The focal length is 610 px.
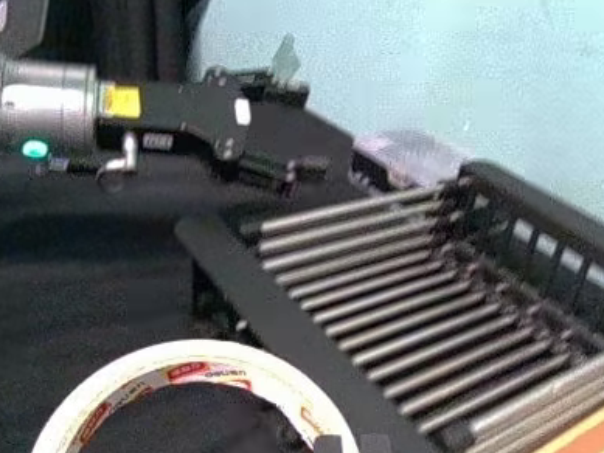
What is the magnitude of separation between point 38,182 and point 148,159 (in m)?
0.115

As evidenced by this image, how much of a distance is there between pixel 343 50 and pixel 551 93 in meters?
0.317

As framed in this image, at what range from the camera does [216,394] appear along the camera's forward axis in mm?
374

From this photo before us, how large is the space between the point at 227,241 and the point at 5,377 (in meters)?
0.159

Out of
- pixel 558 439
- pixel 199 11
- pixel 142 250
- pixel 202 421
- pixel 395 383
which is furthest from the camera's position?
pixel 199 11

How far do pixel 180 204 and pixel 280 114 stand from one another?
0.294 m

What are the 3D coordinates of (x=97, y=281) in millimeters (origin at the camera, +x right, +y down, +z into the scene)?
(-154, 42, 465)

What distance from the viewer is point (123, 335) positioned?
1.357ft

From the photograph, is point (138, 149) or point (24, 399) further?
point (138, 149)

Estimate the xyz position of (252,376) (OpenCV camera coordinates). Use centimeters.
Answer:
(-1.6, 4.8, 19.4)

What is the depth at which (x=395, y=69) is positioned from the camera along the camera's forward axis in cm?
71.0

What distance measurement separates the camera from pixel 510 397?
1.250 ft

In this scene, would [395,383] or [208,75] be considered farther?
[208,75]

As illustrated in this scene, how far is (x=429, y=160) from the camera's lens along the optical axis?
603 mm

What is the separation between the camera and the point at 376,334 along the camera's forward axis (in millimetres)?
415

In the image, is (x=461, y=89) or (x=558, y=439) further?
(x=461, y=89)

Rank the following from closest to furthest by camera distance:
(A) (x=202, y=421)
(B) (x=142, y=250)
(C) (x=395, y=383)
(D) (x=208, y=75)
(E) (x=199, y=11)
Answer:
(A) (x=202, y=421) → (C) (x=395, y=383) → (D) (x=208, y=75) → (B) (x=142, y=250) → (E) (x=199, y=11)

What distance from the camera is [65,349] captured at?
398 mm

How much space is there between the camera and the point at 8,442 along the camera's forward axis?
1.078ft

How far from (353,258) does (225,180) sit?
0.117 metres

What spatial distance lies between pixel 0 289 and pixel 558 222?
403mm

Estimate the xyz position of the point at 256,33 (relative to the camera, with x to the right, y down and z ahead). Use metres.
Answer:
(-0.068, -0.297, 0.963)

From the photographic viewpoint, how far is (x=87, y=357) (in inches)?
15.44
